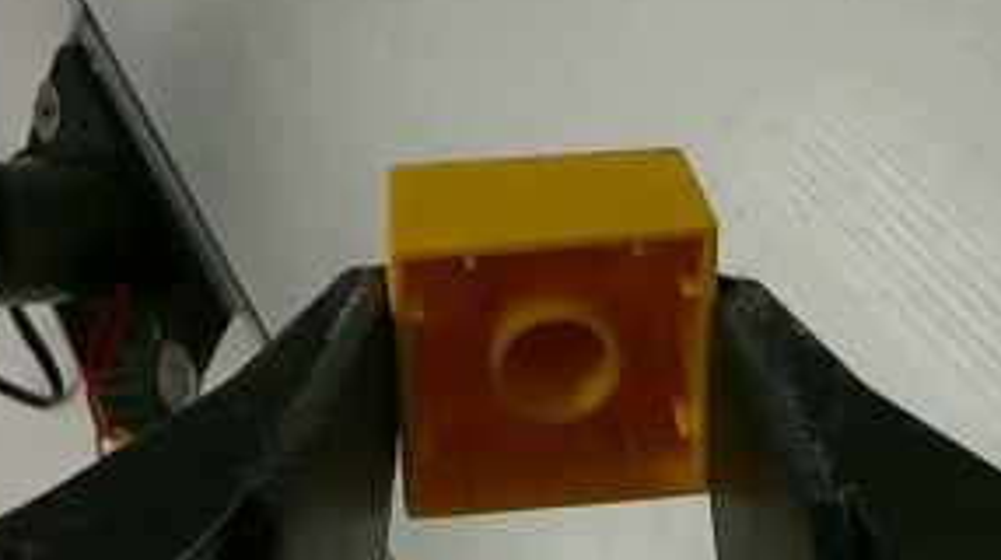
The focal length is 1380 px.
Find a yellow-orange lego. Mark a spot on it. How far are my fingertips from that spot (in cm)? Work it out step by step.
Where the fingertips would meet: at (551, 303), depth ≈ 14.9 cm
Yellow-orange lego: at (551, 274), depth ≈ 13.2 cm
Ahead = object depth - fingertip depth = 13.2 - 14.9 = -1.7 cm
Right of the fingertips ≈ 0.0 cm
Down from the fingertips ≈ -0.5 cm
Total distance = sqrt(ahead^2 + right^2 + down^2) = sqrt((-1.7)^2 + 0.0^2 + (-0.5)^2) = 1.8 cm
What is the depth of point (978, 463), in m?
0.092
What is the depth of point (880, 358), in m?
0.328
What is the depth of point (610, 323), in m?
0.135
